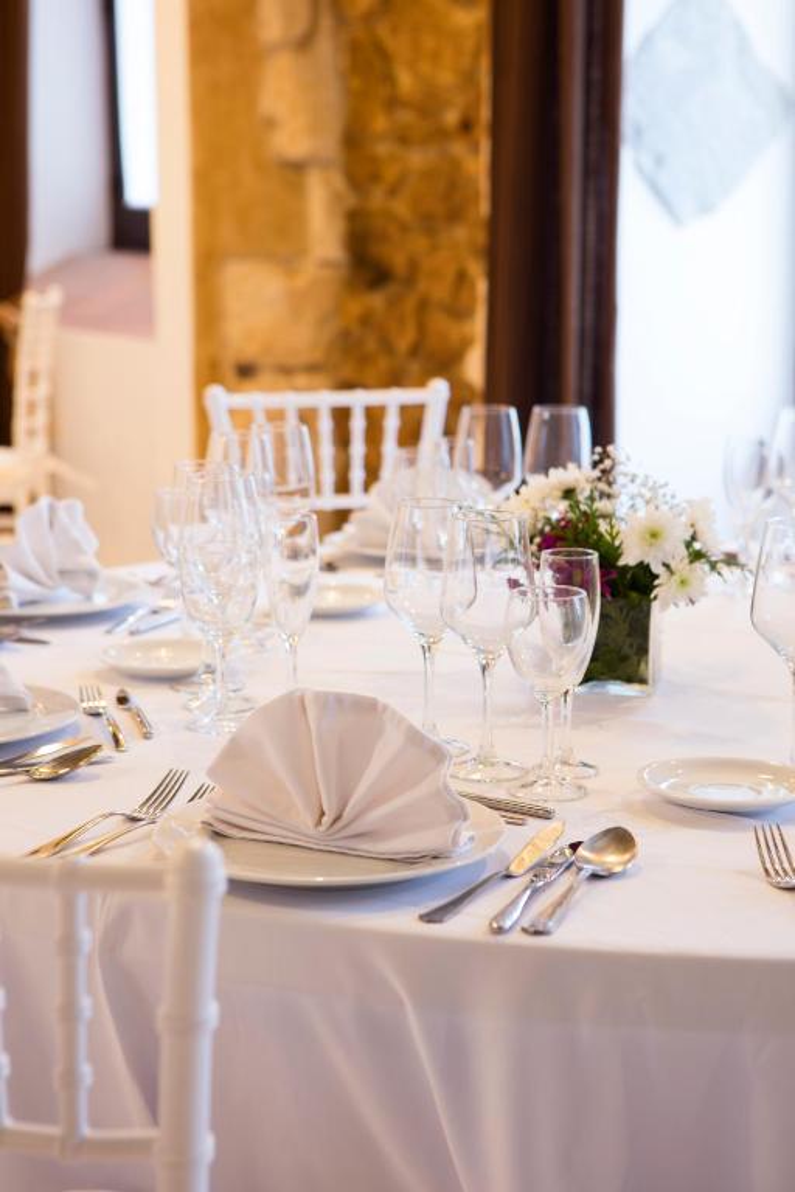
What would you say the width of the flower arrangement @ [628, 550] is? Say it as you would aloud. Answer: Twenty-one centimetres
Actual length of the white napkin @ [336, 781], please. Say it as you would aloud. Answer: Nineteen centimetres
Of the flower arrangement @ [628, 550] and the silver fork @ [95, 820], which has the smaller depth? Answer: The silver fork
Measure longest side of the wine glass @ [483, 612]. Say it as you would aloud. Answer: Twenty-three centimetres
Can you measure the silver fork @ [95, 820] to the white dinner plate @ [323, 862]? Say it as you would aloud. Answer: Twenty-two centimetres
